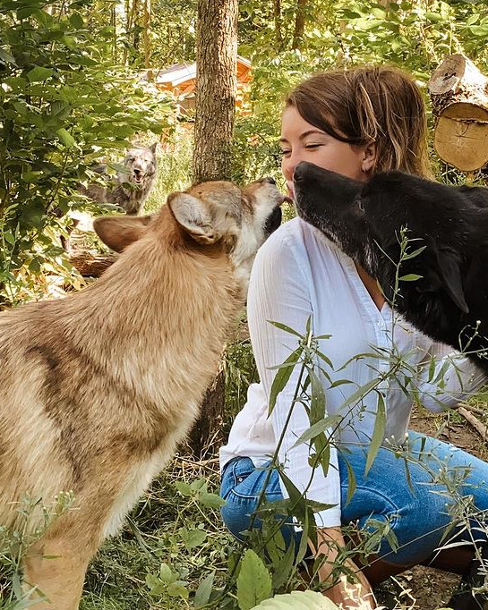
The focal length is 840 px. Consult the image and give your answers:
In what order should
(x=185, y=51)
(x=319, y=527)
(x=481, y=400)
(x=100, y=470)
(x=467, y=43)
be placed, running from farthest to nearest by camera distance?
(x=185, y=51) > (x=467, y=43) > (x=481, y=400) > (x=100, y=470) > (x=319, y=527)

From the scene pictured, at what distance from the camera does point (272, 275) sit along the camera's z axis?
2649 mm

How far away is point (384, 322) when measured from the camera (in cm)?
278

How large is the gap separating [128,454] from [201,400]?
15.1 inches

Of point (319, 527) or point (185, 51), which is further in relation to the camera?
point (185, 51)

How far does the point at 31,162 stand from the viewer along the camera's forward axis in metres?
4.12

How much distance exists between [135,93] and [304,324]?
2.67 metres

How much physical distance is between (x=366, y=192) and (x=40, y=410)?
1266 mm

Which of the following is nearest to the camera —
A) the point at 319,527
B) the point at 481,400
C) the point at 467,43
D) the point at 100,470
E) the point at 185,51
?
the point at 319,527

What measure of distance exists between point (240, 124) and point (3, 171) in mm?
2723

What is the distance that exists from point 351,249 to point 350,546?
950 mm

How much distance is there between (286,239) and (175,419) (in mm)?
731

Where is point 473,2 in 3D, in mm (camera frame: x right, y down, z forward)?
(1844, -2443, 6504)

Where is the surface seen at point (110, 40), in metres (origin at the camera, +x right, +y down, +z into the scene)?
(-0.72, -1.45, 4.62)

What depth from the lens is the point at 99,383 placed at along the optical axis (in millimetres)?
2779

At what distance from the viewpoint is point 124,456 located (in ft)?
8.99

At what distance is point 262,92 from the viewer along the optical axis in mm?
7526

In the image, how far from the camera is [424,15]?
6266mm

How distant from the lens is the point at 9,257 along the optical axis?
401 centimetres

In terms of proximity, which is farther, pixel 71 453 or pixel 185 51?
pixel 185 51

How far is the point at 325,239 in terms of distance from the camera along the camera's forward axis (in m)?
2.85

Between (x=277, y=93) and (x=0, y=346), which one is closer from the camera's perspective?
(x=0, y=346)

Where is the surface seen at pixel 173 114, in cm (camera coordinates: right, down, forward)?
(-47, -128, 563)
